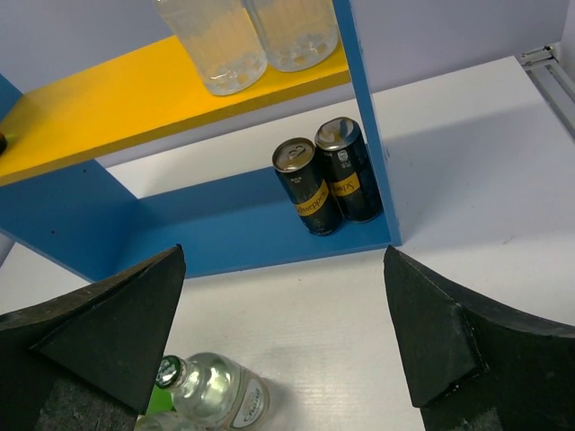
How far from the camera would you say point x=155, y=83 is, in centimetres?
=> 38.5 cm
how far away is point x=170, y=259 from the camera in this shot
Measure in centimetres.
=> 13.4 cm
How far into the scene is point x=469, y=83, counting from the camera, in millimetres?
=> 608 mm
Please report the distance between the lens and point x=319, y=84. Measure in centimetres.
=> 29.0 cm
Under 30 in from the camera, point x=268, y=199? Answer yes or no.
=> yes
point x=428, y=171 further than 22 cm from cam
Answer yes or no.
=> yes
